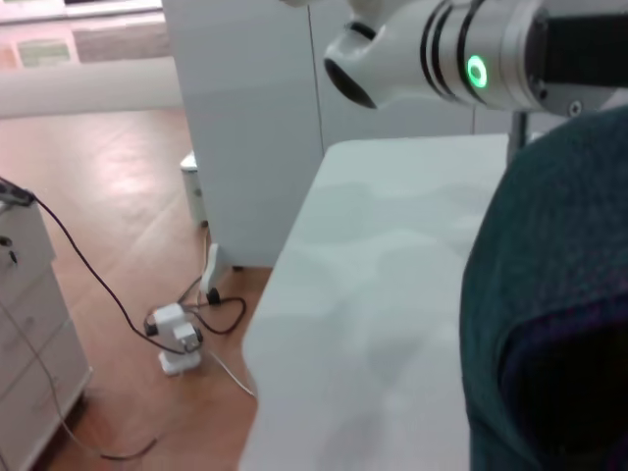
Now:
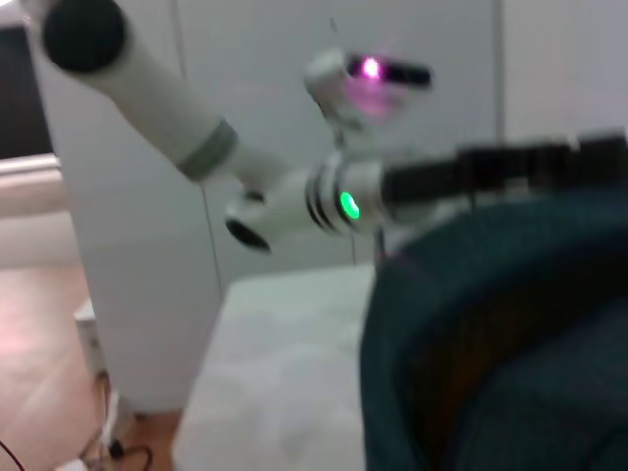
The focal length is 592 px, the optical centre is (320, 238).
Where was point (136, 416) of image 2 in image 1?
[234, 267]
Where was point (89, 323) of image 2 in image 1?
[193, 173]
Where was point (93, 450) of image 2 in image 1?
[192, 296]
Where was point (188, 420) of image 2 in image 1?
[258, 309]
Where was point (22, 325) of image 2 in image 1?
[134, 168]
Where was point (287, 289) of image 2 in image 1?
[392, 159]
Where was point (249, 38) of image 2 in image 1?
out of view
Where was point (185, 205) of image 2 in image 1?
[290, 54]
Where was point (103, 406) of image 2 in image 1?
[204, 254]
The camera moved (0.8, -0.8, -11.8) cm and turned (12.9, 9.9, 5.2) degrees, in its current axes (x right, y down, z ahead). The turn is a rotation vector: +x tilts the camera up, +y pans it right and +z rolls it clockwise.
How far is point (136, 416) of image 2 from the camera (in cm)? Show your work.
In image 1: (234, 267)
Lens distortion: small
Without the rotation = (234, 267) rotated by (-12.9, -9.9, -5.2) degrees = (129, 422)
Disparity in x = 129 - 136 = -7 px, too small to triangulate
Estimated depth: about 186.7 cm
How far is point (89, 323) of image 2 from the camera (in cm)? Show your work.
In image 1: (193, 173)
Lens distortion: small
Without the rotation = (193, 173) rotated by (-12.9, -9.9, -5.2) degrees = (80, 325)
Disparity in x = 80 - 89 = -9 px, too small to triangulate
Estimated depth: about 208.6 cm
